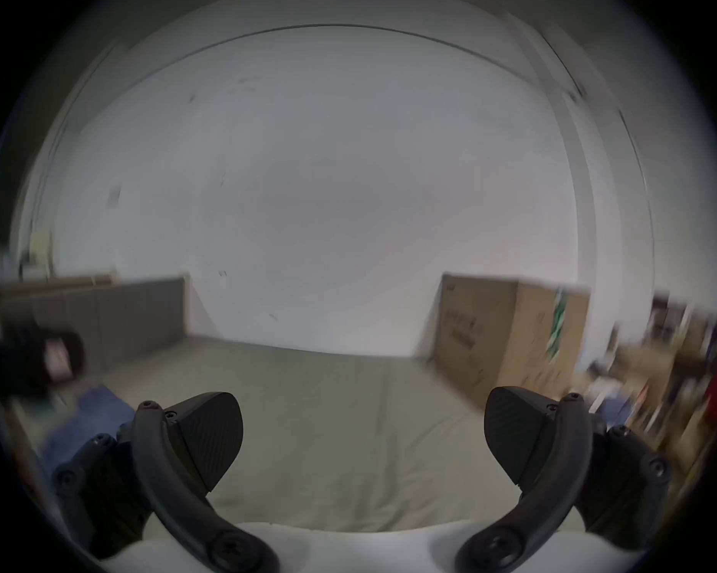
Between the surface at (411, 450) and the surface at (499, 357), the one that comes first in depth is the surface at (411, 450).
From where the picture was taken, the surface at (408, 426) is about 570 millimeters away.
Of the surface at (331, 406) and the surface at (310, 307), the one in front from the camera's view is the surface at (331, 406).
Taking the surface at (270, 387) as the reference, the surface at (293, 324) is farther away by 438 millimeters.
A string stretched from the surface at (411, 450) to the surface at (408, 426) would measure 106 millimeters.
The real-world distance between the surface at (499, 357) and the surface at (331, 406) is approximately 591 millimeters.
